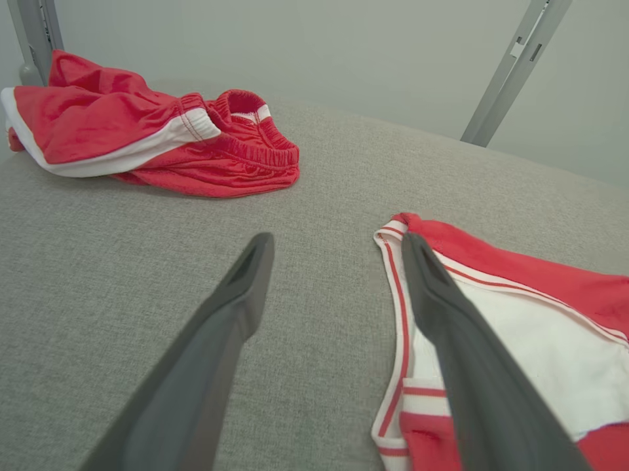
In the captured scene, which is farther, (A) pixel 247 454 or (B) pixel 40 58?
(B) pixel 40 58

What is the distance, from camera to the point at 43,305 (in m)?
0.180

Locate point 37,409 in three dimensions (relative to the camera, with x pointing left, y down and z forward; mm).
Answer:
(132, 83, 151)

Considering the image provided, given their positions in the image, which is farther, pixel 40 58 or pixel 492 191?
pixel 40 58

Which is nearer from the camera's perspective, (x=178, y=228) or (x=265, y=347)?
(x=265, y=347)

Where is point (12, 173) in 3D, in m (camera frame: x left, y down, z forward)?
(0.244, -0.050, 0.255)

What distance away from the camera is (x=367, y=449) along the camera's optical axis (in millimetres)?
167

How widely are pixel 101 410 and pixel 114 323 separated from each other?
4.5cm

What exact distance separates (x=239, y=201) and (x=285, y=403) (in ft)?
0.504

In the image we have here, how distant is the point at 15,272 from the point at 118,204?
7.4 cm

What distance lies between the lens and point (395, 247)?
0.823 feet

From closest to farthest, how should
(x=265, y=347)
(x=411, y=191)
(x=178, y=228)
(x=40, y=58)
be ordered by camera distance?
(x=265, y=347) → (x=178, y=228) → (x=411, y=191) → (x=40, y=58)

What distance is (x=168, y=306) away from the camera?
19.2 centimetres

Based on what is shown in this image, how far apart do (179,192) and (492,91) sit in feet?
2.421

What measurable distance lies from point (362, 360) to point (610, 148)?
942 mm

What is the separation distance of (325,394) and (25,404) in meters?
0.147

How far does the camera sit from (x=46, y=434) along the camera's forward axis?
147mm

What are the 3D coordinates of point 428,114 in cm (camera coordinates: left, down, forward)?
(-27.2, -29.1, 74.4)

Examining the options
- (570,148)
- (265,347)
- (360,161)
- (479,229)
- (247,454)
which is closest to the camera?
(247,454)

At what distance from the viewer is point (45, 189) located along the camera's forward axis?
0.790 ft

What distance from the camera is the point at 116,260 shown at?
206 mm

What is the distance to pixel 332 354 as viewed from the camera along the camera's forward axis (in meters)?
0.191

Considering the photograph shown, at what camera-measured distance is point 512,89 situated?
0.687 m
